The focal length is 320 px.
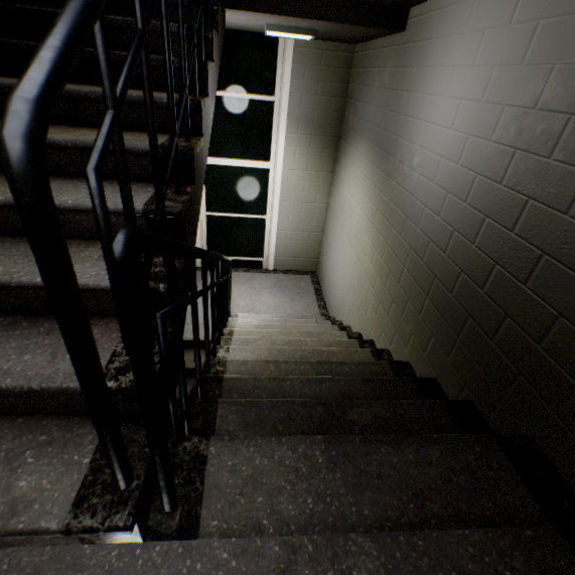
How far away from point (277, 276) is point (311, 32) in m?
3.41

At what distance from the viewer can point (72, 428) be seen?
1.05 meters

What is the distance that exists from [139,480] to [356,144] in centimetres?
384

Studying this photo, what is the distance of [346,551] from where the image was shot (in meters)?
1.02

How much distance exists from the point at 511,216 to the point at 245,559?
68.1 inches

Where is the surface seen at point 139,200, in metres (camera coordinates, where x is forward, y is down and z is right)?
(1.32, -0.37, -0.62)

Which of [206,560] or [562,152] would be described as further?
[562,152]

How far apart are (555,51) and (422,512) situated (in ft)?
6.10

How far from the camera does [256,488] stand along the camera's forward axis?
1127 millimetres

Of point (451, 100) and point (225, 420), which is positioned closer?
point (225, 420)

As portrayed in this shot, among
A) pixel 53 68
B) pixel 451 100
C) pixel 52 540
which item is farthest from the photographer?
pixel 451 100

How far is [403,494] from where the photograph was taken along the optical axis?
1.17 metres

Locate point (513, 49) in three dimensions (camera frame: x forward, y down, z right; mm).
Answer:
(1530, -1150, 1086)

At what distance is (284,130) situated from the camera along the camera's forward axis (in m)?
4.43

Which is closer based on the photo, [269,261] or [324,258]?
[324,258]

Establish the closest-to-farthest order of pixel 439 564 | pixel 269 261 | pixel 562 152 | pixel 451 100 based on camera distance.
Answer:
1. pixel 439 564
2. pixel 562 152
3. pixel 451 100
4. pixel 269 261

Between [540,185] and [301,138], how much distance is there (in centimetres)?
369

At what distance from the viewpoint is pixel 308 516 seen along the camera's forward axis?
1.08m

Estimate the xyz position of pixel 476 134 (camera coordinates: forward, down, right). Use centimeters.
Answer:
(177, -85, 104)

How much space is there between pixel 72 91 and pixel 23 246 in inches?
33.0

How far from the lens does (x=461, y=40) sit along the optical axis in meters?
1.91

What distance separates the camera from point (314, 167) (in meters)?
4.78

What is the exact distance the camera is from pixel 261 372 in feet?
7.28
